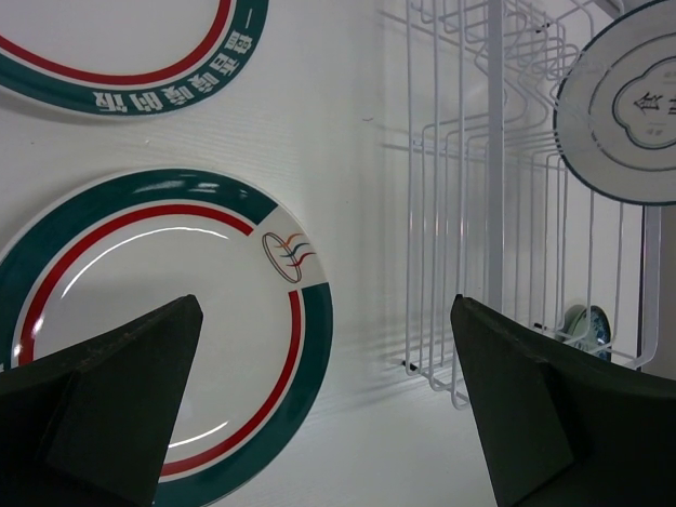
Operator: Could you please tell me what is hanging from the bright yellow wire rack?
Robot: The wire rack is white, not bright yellow, and nothing is clearly seen hanging from it.
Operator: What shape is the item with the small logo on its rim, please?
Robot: Round
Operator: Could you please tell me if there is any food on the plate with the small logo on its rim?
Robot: No, it's empty.
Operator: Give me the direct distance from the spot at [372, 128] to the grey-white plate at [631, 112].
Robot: Around 0.243 meters
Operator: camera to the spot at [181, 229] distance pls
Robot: Around 0.254 meters
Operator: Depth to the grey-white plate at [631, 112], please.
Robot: Around 0.379 meters
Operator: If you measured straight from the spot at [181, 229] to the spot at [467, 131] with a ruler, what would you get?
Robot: Around 0.299 meters
